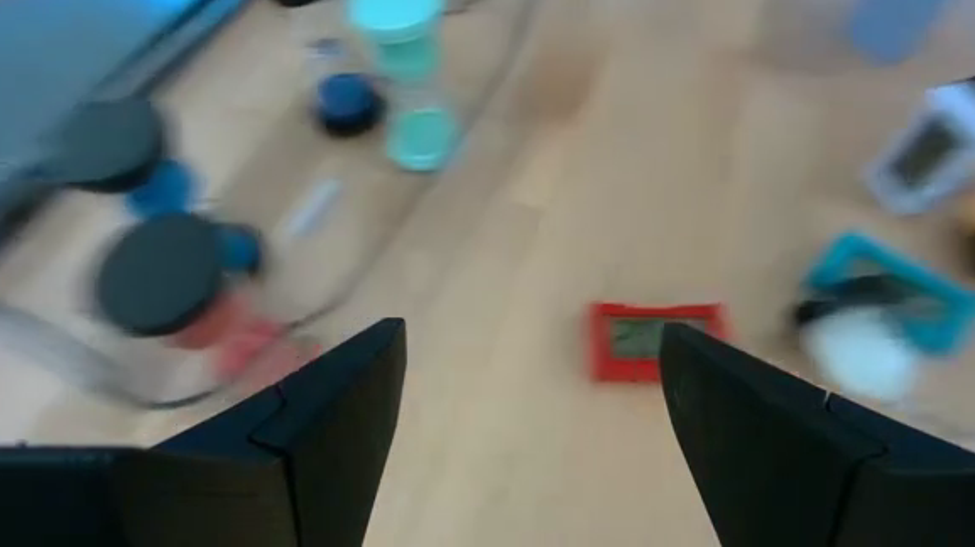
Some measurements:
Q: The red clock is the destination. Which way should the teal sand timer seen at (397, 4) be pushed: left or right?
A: right
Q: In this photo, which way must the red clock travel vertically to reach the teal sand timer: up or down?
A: up
